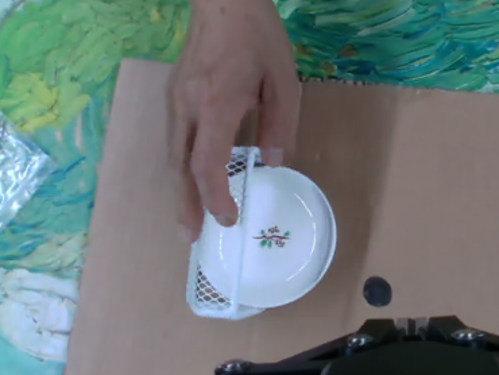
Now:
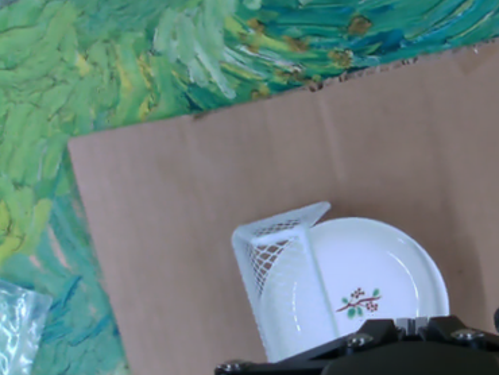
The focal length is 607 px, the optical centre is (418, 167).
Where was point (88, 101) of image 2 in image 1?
[147, 40]
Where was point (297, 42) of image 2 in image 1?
[302, 48]
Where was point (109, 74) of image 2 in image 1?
[170, 27]
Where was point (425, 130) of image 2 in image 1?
[366, 133]
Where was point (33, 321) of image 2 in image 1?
[36, 177]
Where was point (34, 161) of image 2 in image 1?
[92, 67]
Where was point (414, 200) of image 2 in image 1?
[340, 179]
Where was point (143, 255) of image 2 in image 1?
[136, 154]
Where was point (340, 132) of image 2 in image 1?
[307, 115]
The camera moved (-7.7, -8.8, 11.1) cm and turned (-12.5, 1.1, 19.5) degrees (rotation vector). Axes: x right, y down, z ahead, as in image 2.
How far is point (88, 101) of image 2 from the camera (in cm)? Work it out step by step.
Same point in image 1: (147, 40)
Lens distortion: small
With the camera's turn undone = (147, 40) rotated by (12.5, -1.1, -19.5) degrees = (66, 4)
Parallax in y = 4 − 101 = -97 px
Pixels from centre = 4 − 167 = -163 px
Depth = (focal length × move down − pixels from centre × move ahead) ÷ parallax = (607 × (-8.8) − (-163) × 11.1) ÷ (-97) = (-5341.6 − (-1809.3)) ÷ (-97) = -3532.3 ÷ (-97) = 36.4 cm
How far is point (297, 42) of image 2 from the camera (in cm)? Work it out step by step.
Same point in image 1: (302, 48)
Lens distortion: small
With the camera's turn undone = (302, 48) rotated by (12.5, -1.1, -19.5) degrees = (224, -44)
Parallax in y = -44 − 42 = -86 px
Pixels from centre = -44 − 167 = -211 px
Depth = (focal length × move down − pixels from centre × move ahead) ÷ parallax = (607 × (-8.8) − (-211) × 11.1) ÷ (-86) = (-5341.6 − (-2342.1)) ÷ (-86) = -2999.5 ÷ (-86) = 34.9 cm
